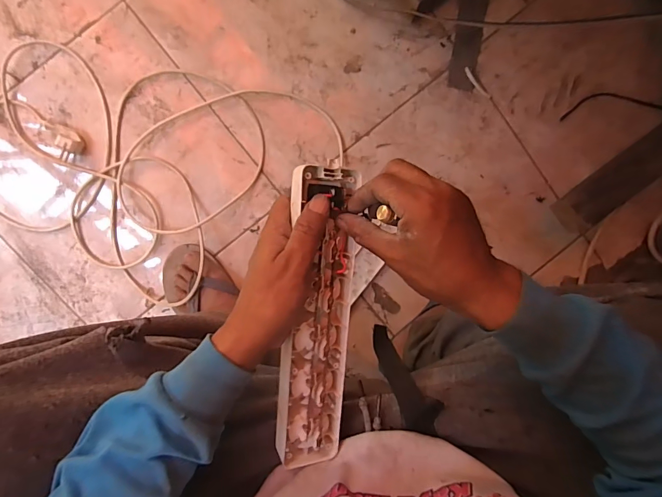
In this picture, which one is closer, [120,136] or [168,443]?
[168,443]

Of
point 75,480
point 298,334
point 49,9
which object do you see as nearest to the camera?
point 75,480

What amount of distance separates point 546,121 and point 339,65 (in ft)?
1.29

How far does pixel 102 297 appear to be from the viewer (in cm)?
68.3

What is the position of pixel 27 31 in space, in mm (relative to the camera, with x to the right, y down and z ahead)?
(-476, -341, 622)

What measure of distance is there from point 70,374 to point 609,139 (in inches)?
35.18

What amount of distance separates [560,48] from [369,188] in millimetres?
652

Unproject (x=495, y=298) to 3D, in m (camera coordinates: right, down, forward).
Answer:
(0.118, 0.036, 0.284)

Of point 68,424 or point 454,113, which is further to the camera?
point 454,113

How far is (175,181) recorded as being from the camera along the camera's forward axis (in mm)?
669

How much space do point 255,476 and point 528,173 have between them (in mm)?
670

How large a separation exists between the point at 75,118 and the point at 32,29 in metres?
0.14

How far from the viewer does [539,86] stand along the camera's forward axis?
726 mm

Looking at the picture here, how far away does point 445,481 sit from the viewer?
0.35m

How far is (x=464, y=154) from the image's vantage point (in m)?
0.72

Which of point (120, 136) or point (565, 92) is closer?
point (120, 136)

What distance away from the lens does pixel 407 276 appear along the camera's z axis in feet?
1.00

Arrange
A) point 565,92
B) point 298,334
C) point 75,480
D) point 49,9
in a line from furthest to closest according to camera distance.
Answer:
point 565,92 → point 49,9 → point 298,334 → point 75,480

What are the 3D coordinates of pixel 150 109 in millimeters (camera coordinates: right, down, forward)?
(-298, -229, 653)

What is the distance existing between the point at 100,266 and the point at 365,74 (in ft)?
1.84

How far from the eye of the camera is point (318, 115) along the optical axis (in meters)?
0.68

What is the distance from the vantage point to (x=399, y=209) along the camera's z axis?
285mm

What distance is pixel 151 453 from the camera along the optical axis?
27.3cm
